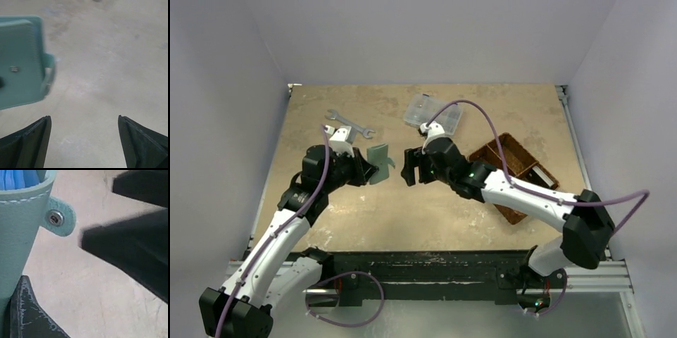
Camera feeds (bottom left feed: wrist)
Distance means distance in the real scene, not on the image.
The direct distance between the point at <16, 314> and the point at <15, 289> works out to 21 mm.
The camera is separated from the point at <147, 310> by 458 mm.
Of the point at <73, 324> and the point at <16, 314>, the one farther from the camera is the point at <73, 324>.
